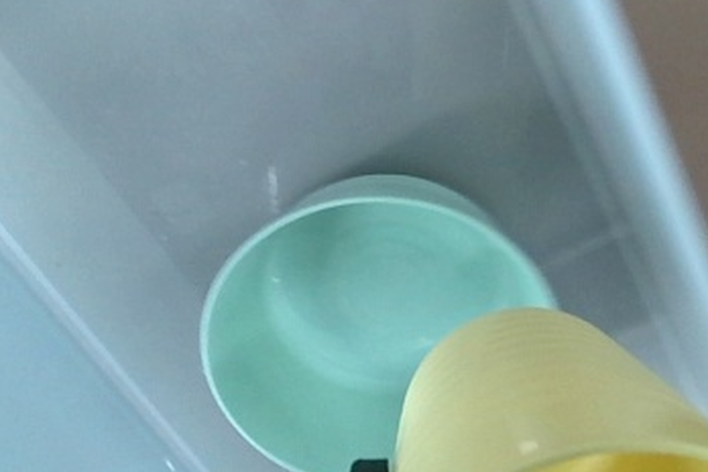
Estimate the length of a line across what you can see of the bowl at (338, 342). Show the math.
Real size ≈ 11.5 cm
Edges: (235, 425), (473, 206)
Size in pixels = √((473 - 235)² + (425 - 206)²) = 323 px
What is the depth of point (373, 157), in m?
0.29
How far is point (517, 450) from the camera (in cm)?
12.5
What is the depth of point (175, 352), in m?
0.33
